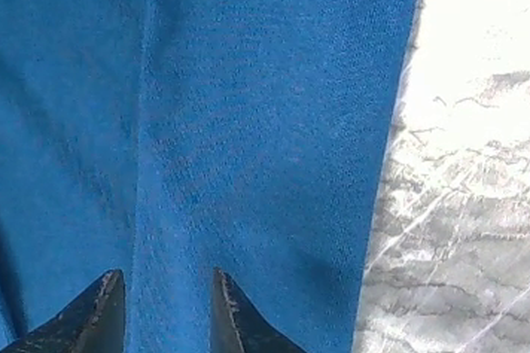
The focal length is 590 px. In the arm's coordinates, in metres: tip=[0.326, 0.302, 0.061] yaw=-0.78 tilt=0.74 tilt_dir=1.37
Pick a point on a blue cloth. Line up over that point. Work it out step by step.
Blue cloth: pixel (93, 66)
Spot straight below the gripper: (228, 241)
Error right in the picture ≈ -0.050 m
Error up in the picture ≈ 0.052 m
Picture right, in the arm's axes = (cos(yaw), sin(yaw)) = (cos(-0.78), sin(-0.78)) = (0.711, -0.703)
Picture up, in the arm's axes = (-sin(yaw), cos(yaw)) = (0.703, 0.711)
Move = error right × picture right + error up × picture up = -0.050 × (0.711, -0.703) + 0.052 × (0.703, 0.711) = (0.001, 0.072) m
Target = tip + move = (0.326, 0.302) + (0.001, 0.072) = (0.327, 0.374) m
Distance to move = √(0.001² + 0.072²) = 0.072 m
Lined up before the move (within 0.02 m)? 0.072 ≥ 0.02, so no
